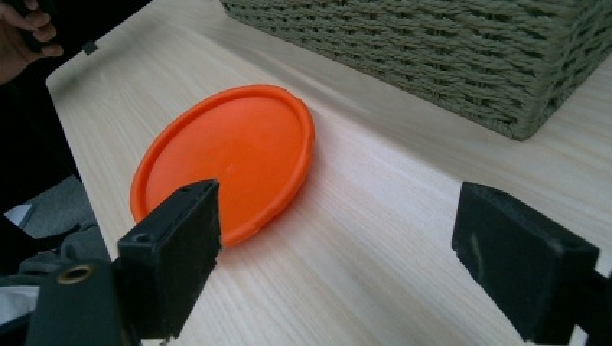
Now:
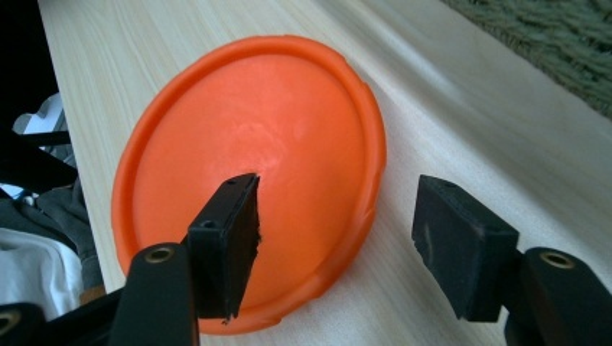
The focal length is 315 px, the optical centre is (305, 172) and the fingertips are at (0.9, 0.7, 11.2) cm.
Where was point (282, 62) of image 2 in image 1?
[249, 102]
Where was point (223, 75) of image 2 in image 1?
[207, 117]
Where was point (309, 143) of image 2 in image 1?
[269, 151]
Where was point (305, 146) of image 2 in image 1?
[266, 153]
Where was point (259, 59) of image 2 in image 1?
[233, 102]
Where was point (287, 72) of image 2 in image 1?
[254, 107]
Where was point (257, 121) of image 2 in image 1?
[234, 139]
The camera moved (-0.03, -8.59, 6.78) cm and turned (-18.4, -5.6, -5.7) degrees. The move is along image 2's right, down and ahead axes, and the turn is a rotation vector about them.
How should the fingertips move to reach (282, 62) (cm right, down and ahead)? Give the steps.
Match in image 1: (249, 102)
Lens distortion: small
With the camera's turn undone = (249, 102) rotated by (18.4, 5.6, 5.7) degrees = (289, -20)
Shift in y = -20 − 62 = -82 px
Pixels from centre = -20 − 172 = -192 px
Depth = (focal length × move down − pixels from centre × move ahead) / shift = (315 × (-8.59) − (-192) × 6.78) / (-82) = (-2705.85 − (-1301.76)) / (-82) = -1404.09 / (-82) = 17.1 cm
Right of the camera = (x − centre x) × depth / focal length = (282 − 305) × 17.1 / 315 = -1.2 cm
Down from the camera = (y − centre y) × depth / focal length = (62 − 172) × 17.1 / 315 = -6.0 cm
Offset = (right, down, depth) − fingertips = (-1.2, -6.0, 17.1) − (0.9, 0.7, 11.2) = (-2.1, -6.7, 5.9) cm
Between the fingers? no
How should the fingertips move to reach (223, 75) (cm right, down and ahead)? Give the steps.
Match in image 1: (207, 117)
Lens distortion: small
With the camera's turn undone = (207, 117) rotated by (18.4, 5.6, 5.7) degrees = (242, -4)
Shift in y = -4 − 75 = -79 px
Pixels from centre = -4 − 172 = -176 px
Depth = (focal length × move down − pixels from centre × move ahead) / shift = (315 × (-8.59) − (-176) × 6.78) / (-79) = (-2705.85 − (-1193.28)) / (-79) = -1512.57 / (-79) = 19.1 cm
Right of the camera = (x − centre x) × depth / focal length = (223 − 305) × 19.1 / 315 = -5.0 cm
Down from the camera = (y − centre y) × depth / focal length = (75 − 172) × 19.1 / 315 = -5.9 cm
Offset = (right, down, depth) − fingertips = (-5.0, -5.9, 19.1) − (0.9, 0.7, 11.2) = (-5.9, -6.6, 7.9) cm
Between the fingers? no
